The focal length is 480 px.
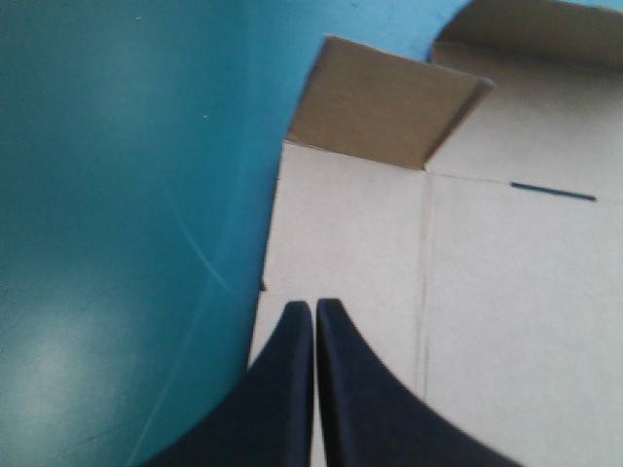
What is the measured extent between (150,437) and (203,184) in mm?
152

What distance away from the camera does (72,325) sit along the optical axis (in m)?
0.284

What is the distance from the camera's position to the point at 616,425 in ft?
0.978

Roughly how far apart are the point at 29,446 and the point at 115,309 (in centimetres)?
8.2

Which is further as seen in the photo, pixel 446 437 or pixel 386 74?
pixel 386 74

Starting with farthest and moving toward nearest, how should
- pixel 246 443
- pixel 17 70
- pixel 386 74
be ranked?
pixel 17 70 > pixel 386 74 > pixel 246 443

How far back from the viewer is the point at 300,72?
343 millimetres

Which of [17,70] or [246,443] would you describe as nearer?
[246,443]

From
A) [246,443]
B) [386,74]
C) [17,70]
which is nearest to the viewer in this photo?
[246,443]

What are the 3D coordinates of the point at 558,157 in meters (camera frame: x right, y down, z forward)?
(0.176, -0.037, 0.341)

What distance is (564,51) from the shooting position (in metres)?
0.355

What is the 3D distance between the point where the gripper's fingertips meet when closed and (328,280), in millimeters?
185

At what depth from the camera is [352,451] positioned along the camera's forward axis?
60 mm

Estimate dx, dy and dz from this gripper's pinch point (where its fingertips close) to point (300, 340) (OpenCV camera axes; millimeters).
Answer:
(-3, -6, -25)

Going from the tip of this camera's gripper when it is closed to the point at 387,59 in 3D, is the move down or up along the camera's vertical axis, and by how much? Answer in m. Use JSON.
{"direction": "up", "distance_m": 0.112}

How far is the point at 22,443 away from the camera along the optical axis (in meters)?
0.265

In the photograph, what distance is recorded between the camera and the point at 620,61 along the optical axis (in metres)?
0.355

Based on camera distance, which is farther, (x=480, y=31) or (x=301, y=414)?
(x=480, y=31)

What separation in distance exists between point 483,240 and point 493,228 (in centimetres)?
1.2

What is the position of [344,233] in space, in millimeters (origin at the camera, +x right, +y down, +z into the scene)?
(24, 16, 313)

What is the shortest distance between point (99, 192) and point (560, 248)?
30.3cm

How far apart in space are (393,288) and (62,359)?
0.200 metres

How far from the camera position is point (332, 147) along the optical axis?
325 mm

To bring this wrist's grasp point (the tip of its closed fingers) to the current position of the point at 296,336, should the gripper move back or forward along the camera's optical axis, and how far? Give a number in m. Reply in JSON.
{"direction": "back", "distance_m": 0.024}

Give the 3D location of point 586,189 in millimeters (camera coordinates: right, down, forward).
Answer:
(193, -14, 336)

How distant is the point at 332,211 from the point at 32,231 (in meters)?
0.185

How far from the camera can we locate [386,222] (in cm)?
31.8
